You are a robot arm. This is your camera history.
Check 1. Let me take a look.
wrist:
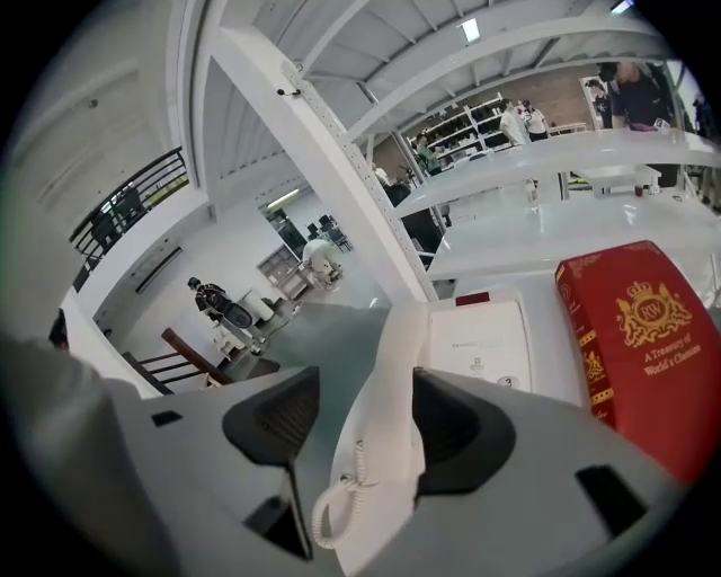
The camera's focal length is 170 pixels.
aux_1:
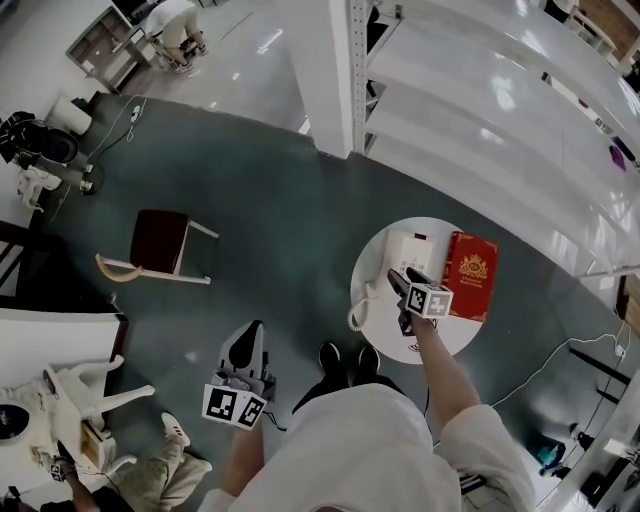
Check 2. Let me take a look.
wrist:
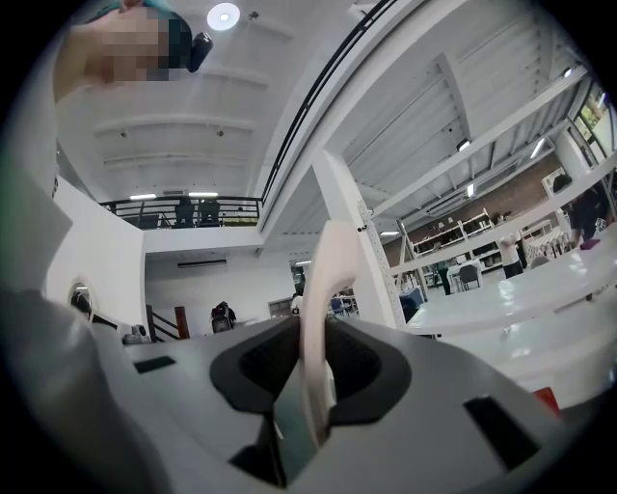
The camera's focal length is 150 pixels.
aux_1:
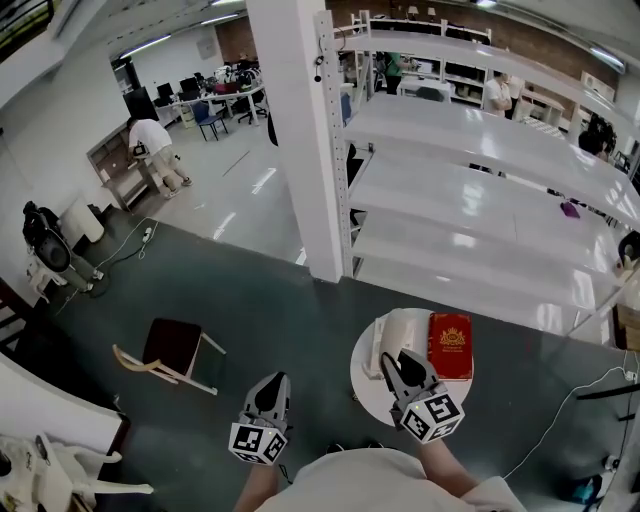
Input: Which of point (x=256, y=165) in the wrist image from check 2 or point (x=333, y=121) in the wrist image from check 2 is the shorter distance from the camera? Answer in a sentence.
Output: Point (x=333, y=121) in the wrist image from check 2 sits closer.
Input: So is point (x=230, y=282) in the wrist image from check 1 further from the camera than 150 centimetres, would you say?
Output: Yes.
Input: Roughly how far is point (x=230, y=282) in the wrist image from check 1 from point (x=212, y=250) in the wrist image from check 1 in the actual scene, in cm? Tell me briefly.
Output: Somewhere around 81 centimetres.
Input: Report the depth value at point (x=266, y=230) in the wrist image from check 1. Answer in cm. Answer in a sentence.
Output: Its depth is about 378 centimetres.
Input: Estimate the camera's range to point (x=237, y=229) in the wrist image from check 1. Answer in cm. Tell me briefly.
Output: Close to 331 centimetres.
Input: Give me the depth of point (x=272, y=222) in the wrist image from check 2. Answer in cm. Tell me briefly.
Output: Looks like 253 centimetres.
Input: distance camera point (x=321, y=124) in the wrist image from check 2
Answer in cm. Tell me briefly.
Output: Maybe 118 centimetres.
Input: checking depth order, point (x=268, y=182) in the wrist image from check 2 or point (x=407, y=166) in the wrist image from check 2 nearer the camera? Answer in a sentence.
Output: That would be point (x=407, y=166) in the wrist image from check 2.
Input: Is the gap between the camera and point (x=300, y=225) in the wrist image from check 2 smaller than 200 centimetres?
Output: No.
